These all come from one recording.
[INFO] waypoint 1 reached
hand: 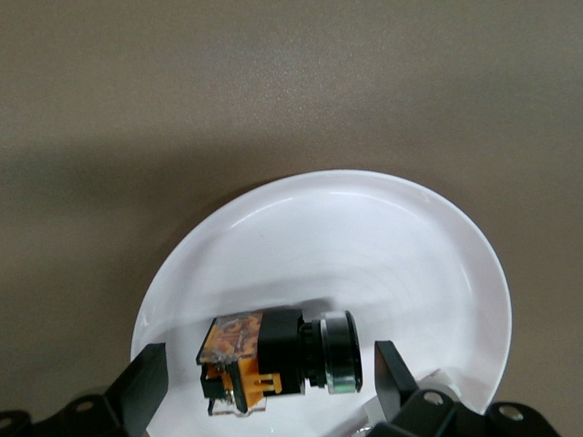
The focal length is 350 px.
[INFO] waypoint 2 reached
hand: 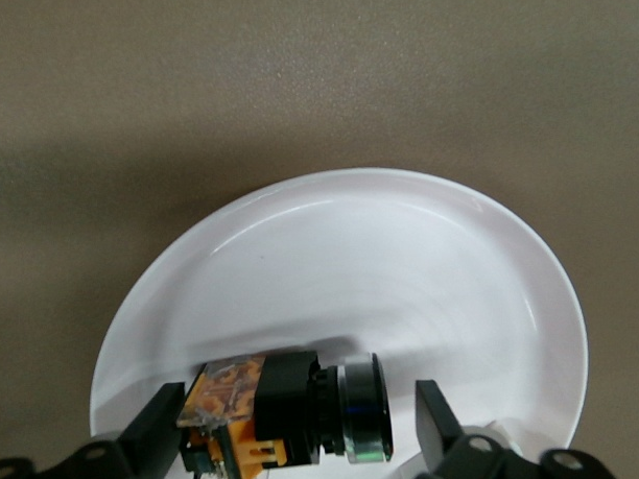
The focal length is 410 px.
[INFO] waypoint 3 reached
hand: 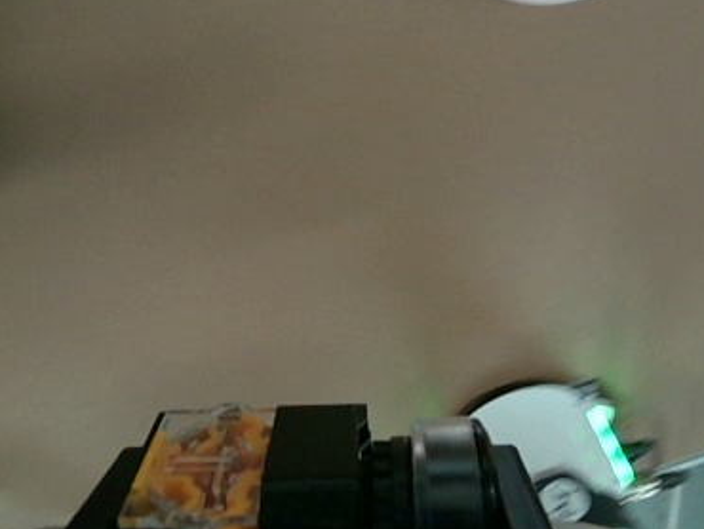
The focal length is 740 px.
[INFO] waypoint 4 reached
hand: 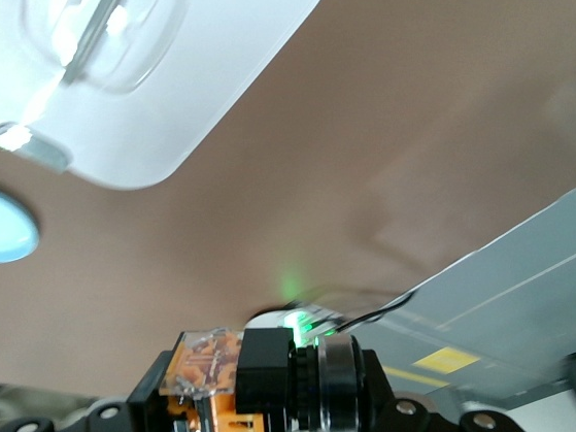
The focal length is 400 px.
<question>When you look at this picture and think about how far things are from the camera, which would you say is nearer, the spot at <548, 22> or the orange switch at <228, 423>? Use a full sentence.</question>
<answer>Looking at the spot at <548, 22> and the orange switch at <228, 423>, the camera sits closer to the orange switch at <228, 423>.</answer>
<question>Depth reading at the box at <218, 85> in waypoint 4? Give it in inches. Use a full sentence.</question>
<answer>The camera sees the box at <218, 85> in waypoint 4 at a depth of 14.0 inches.</answer>
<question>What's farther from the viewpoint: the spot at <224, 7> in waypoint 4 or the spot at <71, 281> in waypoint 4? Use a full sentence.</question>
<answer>Of the spot at <224, 7> in waypoint 4 and the spot at <71, 281> in waypoint 4, the more remote from the camera is the spot at <71, 281> in waypoint 4.</answer>
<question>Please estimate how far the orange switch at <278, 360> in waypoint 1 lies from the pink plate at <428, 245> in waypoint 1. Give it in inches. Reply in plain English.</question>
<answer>Straight-line distance, the orange switch at <278, 360> in waypoint 1 to the pink plate at <428, 245> in waypoint 1: 3.6 inches.</answer>
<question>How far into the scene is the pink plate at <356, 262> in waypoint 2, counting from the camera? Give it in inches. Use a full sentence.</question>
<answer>Measured from the camera, the pink plate at <356, 262> in waypoint 2 is 5.8 inches away.</answer>
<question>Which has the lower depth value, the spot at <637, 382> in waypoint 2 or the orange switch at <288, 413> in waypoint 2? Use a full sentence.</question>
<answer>The nearer to the camera, of the spot at <637, 382> in waypoint 2 and the orange switch at <288, 413> in waypoint 2, is the orange switch at <288, 413> in waypoint 2.</answer>
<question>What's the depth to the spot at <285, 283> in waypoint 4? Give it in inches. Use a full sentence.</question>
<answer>From the lens, the spot at <285, 283> in waypoint 4 is about 32.9 inches away.</answer>
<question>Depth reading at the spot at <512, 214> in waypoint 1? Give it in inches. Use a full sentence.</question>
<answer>The range from the camera to the spot at <512, 214> in waypoint 1 is 7.2 inches.</answer>
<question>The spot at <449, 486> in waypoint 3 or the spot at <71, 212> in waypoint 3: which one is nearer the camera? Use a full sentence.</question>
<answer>Between the spot at <449, 486> in waypoint 3 and the spot at <71, 212> in waypoint 3, the lens is nearest to the spot at <449, 486> in waypoint 3.</answer>
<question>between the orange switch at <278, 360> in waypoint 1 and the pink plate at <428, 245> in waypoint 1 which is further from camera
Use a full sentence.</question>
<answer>As for the orange switch at <278, 360> in waypoint 1 and the pink plate at <428, 245> in waypoint 1, the farther away is the pink plate.</answer>
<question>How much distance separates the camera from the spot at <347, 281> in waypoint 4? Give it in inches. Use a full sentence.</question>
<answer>As far as I can tell, the spot at <347, 281> in waypoint 4 is 33.4 inches from the camera.</answer>
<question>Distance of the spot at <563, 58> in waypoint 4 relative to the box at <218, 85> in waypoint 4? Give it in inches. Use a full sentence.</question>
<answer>The straight-line distance between the box at <218, 85> in waypoint 4 and the spot at <563, 58> in waypoint 4 is 18.0 inches.</answer>
